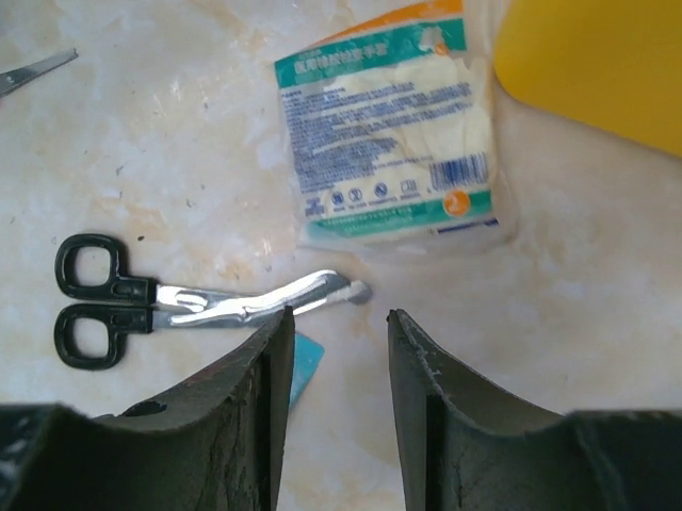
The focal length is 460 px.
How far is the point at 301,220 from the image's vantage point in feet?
0.67

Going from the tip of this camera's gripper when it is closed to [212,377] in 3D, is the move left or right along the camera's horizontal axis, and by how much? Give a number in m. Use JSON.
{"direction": "left", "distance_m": 0.026}

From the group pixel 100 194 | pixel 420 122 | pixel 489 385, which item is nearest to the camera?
pixel 489 385

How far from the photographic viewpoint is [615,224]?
0.19 meters

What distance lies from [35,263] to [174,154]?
85mm

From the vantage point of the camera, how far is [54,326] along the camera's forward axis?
8.47 inches

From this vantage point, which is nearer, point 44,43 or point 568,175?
point 568,175

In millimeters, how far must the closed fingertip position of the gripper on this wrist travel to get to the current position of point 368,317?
57

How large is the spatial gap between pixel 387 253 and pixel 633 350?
0.373 feet

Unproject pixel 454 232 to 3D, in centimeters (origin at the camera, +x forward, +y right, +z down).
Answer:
(19.3, 4.8, -1.0)

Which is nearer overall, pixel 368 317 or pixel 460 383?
pixel 460 383

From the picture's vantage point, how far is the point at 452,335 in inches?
7.90

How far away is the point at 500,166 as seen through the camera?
7.65 inches

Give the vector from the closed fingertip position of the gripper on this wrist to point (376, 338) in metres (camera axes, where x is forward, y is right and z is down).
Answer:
(0.055, 0.016, 0.015)

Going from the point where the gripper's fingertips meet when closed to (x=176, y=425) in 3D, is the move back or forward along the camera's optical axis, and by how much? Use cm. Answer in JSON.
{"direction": "back", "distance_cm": 8.7}

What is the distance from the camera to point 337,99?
0.642 ft

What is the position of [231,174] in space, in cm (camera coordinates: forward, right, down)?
(20.9, -4.9, -3.7)

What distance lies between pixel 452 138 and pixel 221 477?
157 mm

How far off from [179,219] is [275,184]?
0.05m

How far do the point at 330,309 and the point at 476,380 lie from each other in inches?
4.68

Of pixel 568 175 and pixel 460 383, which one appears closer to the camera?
pixel 460 383

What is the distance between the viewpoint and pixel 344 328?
0.674 feet

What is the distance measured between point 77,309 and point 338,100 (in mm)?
151

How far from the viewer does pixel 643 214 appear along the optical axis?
0.626 feet

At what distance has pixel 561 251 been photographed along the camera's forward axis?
0.639 feet

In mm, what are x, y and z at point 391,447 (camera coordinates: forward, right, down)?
(205, 23, 86)

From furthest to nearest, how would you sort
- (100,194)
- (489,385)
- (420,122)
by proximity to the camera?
(100,194) → (420,122) → (489,385)
